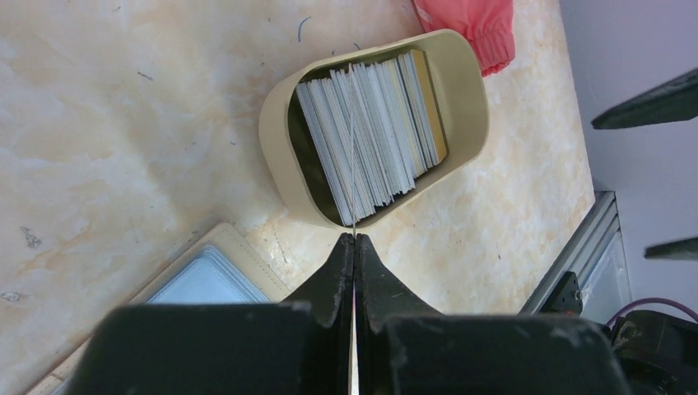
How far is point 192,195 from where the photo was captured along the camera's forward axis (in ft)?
0.642

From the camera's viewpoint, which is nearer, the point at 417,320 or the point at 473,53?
the point at 417,320

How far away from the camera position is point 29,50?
15.3 centimetres

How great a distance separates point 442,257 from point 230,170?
20.9cm

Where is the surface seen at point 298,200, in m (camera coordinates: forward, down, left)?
(0.205, 0.002, 0.033)

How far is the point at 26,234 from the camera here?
0.505 feet

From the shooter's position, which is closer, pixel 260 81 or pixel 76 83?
pixel 76 83

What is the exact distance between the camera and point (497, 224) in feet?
1.272

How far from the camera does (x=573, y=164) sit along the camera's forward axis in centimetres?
51.0

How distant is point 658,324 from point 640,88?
0.347 meters

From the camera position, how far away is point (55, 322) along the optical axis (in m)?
0.160

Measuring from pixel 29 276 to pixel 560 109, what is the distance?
557 millimetres

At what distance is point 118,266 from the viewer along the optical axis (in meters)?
0.175

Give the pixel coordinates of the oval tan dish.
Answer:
[276,156]

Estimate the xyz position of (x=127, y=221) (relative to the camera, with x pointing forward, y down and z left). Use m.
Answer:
(0.177, 0.012, 0.114)

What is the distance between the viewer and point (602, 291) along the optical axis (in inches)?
22.73

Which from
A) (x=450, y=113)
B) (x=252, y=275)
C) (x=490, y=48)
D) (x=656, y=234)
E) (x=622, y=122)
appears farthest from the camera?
(x=656, y=234)

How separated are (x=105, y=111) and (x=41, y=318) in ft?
0.323
